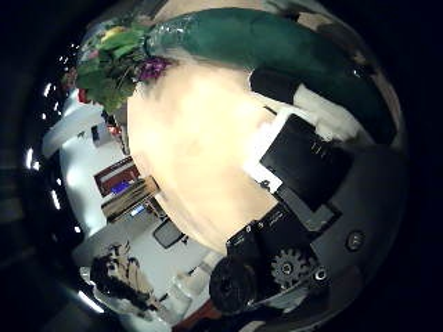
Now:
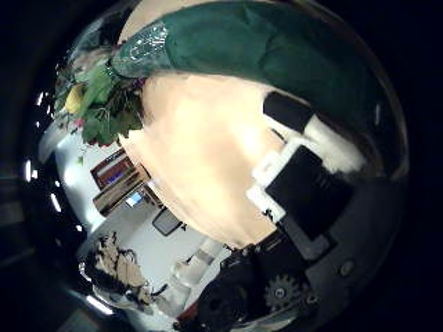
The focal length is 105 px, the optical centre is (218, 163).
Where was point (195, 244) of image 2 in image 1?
[197, 257]
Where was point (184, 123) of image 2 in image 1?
[201, 151]
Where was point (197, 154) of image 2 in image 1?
[209, 174]
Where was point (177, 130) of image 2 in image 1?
[194, 155]
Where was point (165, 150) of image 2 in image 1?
[180, 168]
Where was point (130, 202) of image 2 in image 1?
[133, 212]
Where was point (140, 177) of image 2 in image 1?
[148, 190]
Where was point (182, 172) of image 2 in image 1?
[193, 187]
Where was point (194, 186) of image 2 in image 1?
[204, 199]
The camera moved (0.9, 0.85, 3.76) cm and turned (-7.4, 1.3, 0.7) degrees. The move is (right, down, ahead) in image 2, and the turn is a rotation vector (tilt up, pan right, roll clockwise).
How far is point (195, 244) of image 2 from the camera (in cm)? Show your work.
Same point in image 1: (197, 257)
Lens distortion: too large to triangulate
Estimated depth ≈ 178.6 cm
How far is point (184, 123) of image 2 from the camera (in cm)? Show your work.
Same point in image 1: (201, 151)
Lens distortion: small
With the camera's turn undone = (201, 151) rotated by (7.4, -1.3, -0.7) degrees = (198, 137)
Disparity in x = 198 − 184 = 14 px
Pixels from centre = 198 − 218 = -20 px
Depth = (focal length × move right − pixels from centre × move ahead) / disparity = (105 × 0.9 − (-20) × 3.76) / 14 = (94.5 − (-75.2)) / 14 = 169.7 / 14 = 12.1 cm
